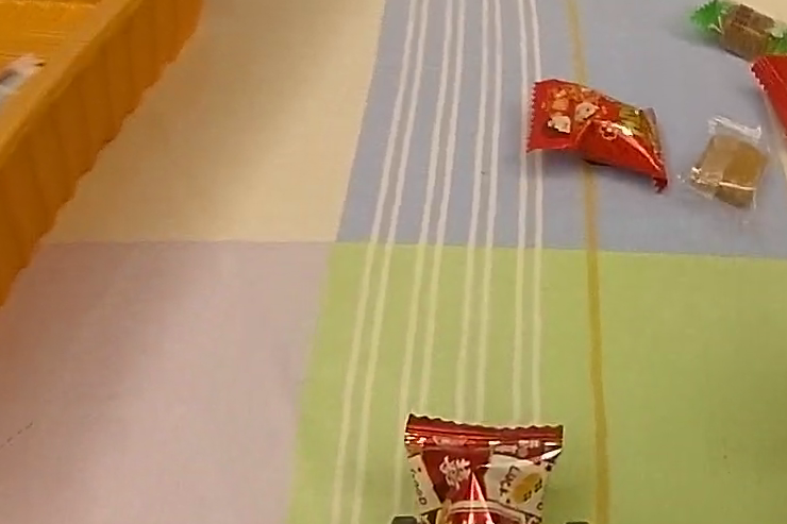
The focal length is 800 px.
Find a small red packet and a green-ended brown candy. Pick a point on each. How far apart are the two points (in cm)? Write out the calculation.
Small red packet: pixel (601, 129), depth ≈ 24.1 cm
Green-ended brown candy: pixel (744, 28), depth ≈ 28.4 cm
Difference across the image ≈ 8.7 cm
Depth difference = 28.4 − 24.1 = 4.3 cm
Total distance = √(difference across the image² + depth difference²) = √(8.7² + 4.3²) = 9.7 cm
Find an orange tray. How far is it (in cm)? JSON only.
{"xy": [111, 24], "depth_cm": 19.0}
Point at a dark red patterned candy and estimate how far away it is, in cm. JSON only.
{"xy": [476, 523], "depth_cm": 15.5}
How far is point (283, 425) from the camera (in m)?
0.20
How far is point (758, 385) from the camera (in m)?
0.21
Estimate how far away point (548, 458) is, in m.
0.16
